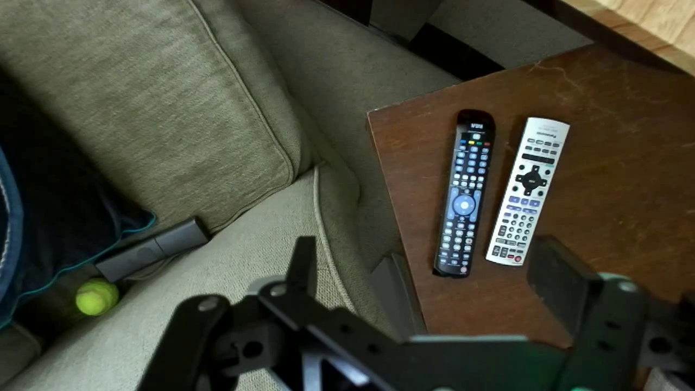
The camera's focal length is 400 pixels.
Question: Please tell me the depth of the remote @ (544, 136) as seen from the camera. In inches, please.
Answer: It's roughly 18.9 inches from the lens.

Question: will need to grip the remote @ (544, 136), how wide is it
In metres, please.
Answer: Approximately 0.050 metres.

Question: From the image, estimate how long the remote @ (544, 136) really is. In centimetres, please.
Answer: I'd guess 19.1 centimetres.

